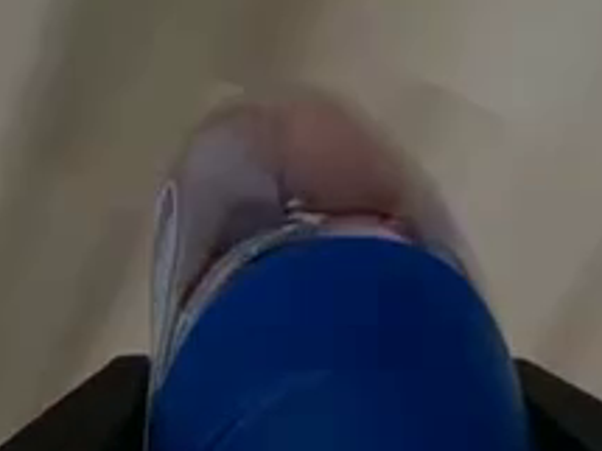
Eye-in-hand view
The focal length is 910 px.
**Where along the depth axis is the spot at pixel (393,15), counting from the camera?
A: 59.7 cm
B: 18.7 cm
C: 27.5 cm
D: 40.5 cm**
C

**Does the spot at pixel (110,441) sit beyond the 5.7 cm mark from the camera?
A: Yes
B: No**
A

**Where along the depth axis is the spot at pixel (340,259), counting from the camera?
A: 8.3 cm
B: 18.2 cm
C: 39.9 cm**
A

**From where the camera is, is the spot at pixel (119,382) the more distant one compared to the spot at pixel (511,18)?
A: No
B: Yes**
A

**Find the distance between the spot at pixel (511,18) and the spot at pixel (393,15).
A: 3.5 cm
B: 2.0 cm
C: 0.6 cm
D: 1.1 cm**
A

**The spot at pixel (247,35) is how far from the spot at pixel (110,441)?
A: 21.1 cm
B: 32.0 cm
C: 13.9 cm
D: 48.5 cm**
A

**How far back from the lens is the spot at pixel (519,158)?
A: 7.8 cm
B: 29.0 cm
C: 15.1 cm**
B

